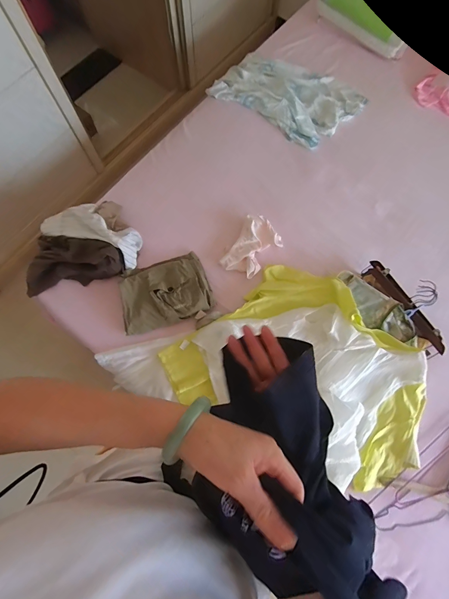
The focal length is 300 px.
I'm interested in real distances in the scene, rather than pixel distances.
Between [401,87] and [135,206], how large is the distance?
3.865 ft

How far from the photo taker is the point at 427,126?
1.195m

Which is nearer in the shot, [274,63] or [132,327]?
[132,327]

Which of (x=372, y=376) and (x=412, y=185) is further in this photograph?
(x=412, y=185)

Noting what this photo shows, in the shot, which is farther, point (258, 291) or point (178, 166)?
point (178, 166)

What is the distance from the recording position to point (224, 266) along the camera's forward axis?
969mm

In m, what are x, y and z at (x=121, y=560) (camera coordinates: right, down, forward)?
(-0.071, 0.180, 0.206)

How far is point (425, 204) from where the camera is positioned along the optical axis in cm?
110.2

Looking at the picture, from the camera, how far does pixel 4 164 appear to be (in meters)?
1.101

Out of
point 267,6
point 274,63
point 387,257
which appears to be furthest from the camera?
point 267,6

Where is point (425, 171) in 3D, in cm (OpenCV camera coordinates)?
(80.4, -51.0, 119.2)

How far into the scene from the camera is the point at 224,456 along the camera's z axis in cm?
24.8

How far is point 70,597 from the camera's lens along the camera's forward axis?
17.4 cm

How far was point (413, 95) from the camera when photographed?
3.931 feet

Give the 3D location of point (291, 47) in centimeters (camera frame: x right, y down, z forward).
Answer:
(29.3, -110.7, 130.8)

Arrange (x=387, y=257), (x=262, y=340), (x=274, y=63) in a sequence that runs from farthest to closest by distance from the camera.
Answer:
1. (x=274, y=63)
2. (x=387, y=257)
3. (x=262, y=340)

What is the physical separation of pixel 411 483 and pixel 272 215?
90.1cm

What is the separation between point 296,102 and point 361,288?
0.787 m

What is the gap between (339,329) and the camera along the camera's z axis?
83.5 centimetres

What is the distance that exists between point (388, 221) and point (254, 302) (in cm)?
57.8

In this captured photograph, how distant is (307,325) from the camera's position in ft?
2.887

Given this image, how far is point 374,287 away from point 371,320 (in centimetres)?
12.6

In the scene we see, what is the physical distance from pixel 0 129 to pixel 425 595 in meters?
1.878
